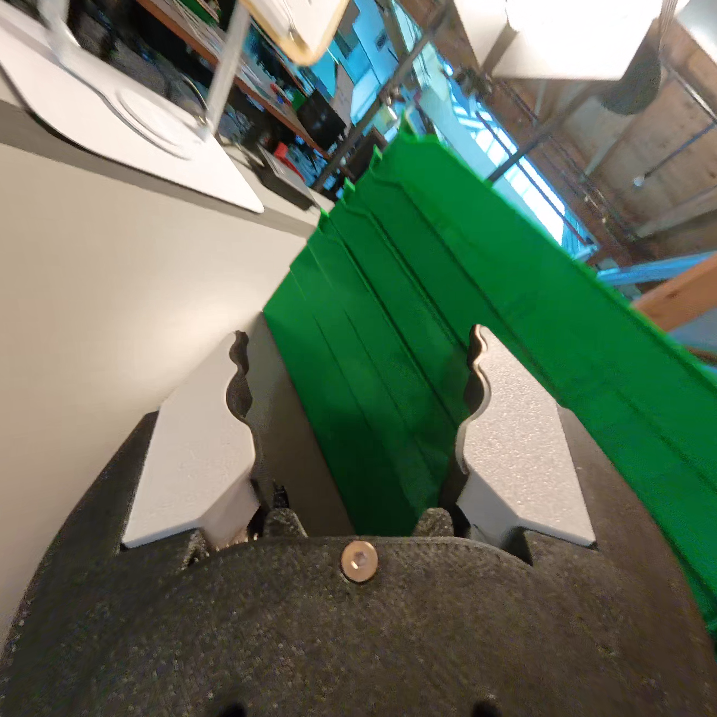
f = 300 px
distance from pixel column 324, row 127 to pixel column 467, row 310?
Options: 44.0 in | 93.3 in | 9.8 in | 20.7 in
93.3 in
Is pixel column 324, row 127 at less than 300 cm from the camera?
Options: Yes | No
Yes
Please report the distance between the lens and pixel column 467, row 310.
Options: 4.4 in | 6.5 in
6.5 in
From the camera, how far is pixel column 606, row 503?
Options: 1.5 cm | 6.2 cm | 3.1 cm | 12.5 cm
6.2 cm
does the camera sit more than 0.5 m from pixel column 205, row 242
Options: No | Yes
No
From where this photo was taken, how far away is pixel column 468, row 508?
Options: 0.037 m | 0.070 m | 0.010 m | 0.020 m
0.070 m
